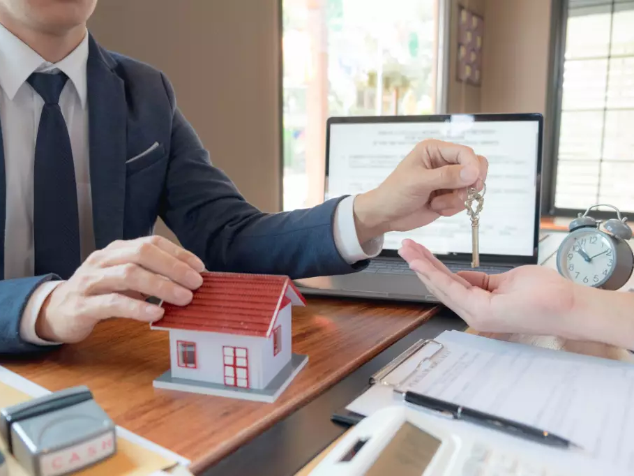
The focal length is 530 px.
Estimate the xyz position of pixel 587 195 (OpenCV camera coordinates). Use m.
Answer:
(2.04, -0.32, 4.05)

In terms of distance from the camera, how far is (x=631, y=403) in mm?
528

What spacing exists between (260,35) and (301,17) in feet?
1.46

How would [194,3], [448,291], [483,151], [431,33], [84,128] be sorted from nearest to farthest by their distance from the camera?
[448,291], [84,128], [483,151], [194,3], [431,33]

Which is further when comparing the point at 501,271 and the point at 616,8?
the point at 616,8

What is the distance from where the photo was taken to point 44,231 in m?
0.85

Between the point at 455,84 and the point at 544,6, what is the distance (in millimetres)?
916

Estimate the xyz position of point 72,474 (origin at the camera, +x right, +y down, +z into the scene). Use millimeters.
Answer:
(-179, 173, 381)

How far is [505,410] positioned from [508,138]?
78cm

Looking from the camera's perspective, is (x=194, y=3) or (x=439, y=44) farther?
(x=439, y=44)

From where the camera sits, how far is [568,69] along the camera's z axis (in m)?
4.01

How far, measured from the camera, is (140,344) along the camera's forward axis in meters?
0.67

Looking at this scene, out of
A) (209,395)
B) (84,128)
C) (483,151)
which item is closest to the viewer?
(209,395)

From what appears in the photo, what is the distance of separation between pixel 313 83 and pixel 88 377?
2.13 m

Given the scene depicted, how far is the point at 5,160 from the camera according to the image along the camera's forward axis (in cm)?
83

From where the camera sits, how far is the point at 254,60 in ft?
6.33

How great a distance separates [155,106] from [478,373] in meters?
0.78

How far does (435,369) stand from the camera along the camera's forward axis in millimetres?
590

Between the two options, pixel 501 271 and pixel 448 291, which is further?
pixel 501 271

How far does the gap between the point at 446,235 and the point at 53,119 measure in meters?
0.80

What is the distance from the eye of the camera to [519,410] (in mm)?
500

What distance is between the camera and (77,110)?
95 cm

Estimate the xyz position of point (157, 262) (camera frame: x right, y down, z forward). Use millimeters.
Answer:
(-176, 27, 578)
